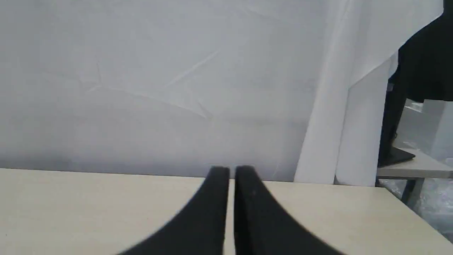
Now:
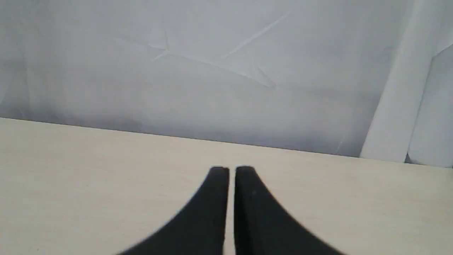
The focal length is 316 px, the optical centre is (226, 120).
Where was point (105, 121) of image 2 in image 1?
[33, 160]
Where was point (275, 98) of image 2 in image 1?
[212, 129]
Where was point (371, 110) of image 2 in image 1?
[301, 137]
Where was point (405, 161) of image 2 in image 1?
[333, 183]
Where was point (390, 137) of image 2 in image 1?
[319, 161]
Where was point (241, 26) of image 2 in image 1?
[176, 61]
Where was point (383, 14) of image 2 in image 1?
[305, 51]
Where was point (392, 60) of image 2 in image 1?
[315, 91]
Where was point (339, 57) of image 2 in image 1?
[269, 89]
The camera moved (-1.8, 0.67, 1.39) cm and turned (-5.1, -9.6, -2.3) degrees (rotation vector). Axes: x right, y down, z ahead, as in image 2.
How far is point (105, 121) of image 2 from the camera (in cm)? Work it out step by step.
Match in image 1: (33, 160)
Lens distortion: small
Corrected for the turn = (33, 160) rotated by (5.1, 9.6, 2.3) degrees = (100, 123)
Disparity in x = 100 - 105 = -5 px, too small to triangulate
Depth by eye ~ 75.1 cm
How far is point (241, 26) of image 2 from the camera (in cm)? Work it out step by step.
Match in image 1: (176, 61)
Lens distortion: small
Corrected for the turn = (176, 61) rotated by (5.1, 9.6, 2.3) degrees = (232, 31)
Disparity in x = 232 - 241 = -9 px, too small to triangulate
Depth by eye ~ 65.4 cm
